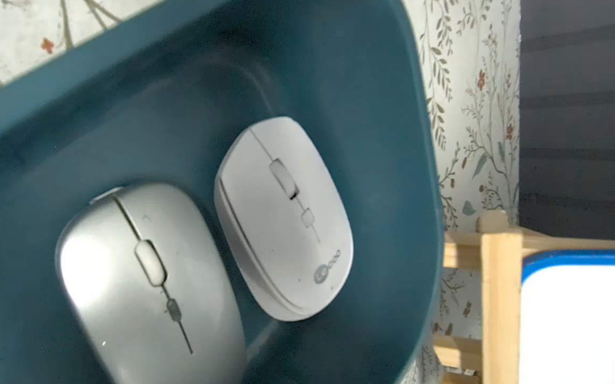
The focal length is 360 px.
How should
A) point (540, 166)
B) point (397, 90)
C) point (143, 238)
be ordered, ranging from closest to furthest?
point (143, 238) → point (397, 90) → point (540, 166)

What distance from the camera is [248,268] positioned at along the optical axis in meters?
0.149

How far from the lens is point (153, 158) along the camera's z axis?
13.3 cm

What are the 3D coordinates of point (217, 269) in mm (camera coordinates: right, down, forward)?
(-35, 28, 133)

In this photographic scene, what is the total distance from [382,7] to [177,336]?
12.9 centimetres

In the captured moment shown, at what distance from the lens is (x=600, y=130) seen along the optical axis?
41.7 centimetres

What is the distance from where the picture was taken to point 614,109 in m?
0.405

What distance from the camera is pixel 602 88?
0.403 metres

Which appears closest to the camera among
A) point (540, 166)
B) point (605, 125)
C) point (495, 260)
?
point (495, 260)

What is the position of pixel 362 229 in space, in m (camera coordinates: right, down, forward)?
(0.024, 0.018, 0.182)

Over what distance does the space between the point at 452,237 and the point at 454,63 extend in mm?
156

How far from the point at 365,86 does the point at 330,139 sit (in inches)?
1.01

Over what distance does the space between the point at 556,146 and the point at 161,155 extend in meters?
0.435

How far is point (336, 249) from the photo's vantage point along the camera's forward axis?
0.563 ft

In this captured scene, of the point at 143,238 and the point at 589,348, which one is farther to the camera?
the point at 589,348

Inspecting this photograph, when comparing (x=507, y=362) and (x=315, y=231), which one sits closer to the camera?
(x=315, y=231)

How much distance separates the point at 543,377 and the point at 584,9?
317 mm

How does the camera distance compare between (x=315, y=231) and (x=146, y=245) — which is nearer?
(x=146, y=245)

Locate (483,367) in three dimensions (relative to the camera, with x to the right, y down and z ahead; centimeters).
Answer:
(9.0, 8.8, 20.7)

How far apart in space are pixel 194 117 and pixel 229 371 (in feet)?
0.336

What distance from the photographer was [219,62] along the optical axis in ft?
0.496

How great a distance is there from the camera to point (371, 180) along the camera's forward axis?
172mm

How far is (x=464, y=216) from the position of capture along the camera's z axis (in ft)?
1.214
